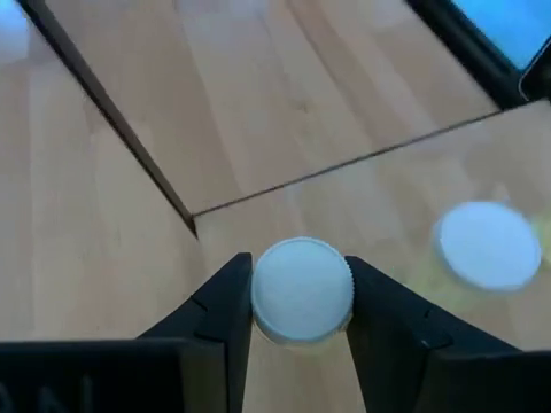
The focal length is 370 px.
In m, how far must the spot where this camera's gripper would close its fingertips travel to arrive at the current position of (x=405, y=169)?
0.105

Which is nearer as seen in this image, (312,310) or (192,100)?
(312,310)

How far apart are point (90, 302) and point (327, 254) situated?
18.2cm

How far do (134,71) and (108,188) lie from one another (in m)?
0.116

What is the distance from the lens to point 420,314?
0.069 metres

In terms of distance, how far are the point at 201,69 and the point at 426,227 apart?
0.224 m

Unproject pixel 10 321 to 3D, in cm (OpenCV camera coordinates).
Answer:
(-16.1, 7.0, 21.9)

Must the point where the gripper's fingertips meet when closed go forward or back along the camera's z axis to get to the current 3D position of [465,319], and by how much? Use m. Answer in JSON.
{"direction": "forward", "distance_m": 0.044}

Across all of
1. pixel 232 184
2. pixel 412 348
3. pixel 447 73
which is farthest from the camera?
pixel 447 73

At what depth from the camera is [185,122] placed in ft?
0.920

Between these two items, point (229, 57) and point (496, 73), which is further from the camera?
point (229, 57)

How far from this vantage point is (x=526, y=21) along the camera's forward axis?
29.3 centimetres

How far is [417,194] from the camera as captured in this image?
7.14 inches

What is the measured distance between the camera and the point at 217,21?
335 millimetres

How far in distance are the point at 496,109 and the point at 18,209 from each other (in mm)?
343

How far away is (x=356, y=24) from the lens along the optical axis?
0.314 m

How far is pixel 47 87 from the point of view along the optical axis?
0.315 m

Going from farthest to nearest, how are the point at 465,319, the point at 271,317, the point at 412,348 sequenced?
1. the point at 465,319
2. the point at 271,317
3. the point at 412,348

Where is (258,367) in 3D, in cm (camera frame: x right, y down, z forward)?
(-0.7, 6.6, 15.2)

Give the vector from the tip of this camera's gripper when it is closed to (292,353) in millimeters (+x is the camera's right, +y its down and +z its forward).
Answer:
(-1, 41, 44)

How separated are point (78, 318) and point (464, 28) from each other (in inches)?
13.65

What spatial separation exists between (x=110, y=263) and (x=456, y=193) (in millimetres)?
202

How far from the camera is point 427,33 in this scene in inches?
11.89

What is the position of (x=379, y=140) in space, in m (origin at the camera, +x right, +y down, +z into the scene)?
(0.071, -0.045, 0.256)

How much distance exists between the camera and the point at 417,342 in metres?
0.061

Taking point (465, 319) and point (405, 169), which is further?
point (405, 169)

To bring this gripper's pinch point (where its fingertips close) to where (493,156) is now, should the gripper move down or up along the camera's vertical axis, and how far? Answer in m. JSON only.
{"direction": "up", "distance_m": 0.045}
